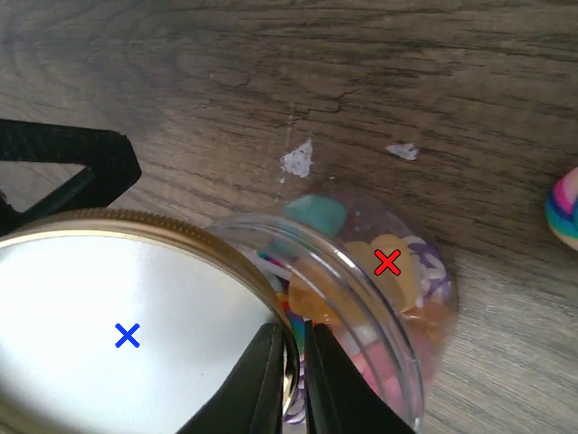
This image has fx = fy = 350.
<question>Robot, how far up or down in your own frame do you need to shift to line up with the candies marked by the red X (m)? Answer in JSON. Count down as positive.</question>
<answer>{"down_m": -0.013}</answer>
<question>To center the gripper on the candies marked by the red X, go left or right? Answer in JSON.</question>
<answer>{"value": "right"}</answer>
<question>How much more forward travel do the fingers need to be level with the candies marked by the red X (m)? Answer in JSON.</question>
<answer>{"value_m": 0.021}</answer>
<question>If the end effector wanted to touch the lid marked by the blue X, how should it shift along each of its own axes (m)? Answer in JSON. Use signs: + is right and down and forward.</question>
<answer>{"right_m": -0.045, "down_m": -0.002, "forward_m": 0.000}</answer>
